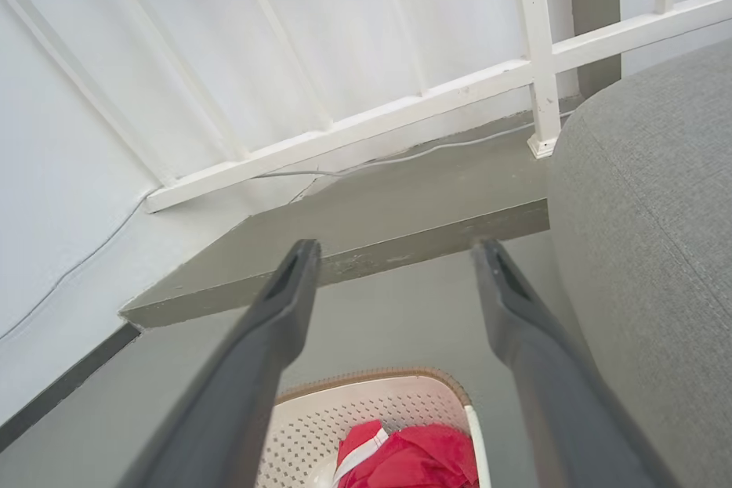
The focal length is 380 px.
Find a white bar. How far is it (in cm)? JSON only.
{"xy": [503, 77], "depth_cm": 64.4}
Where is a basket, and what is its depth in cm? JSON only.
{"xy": [402, 397], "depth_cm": 42.7}
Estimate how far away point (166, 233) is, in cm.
88.0
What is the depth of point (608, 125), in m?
0.32
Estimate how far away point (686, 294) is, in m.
0.20
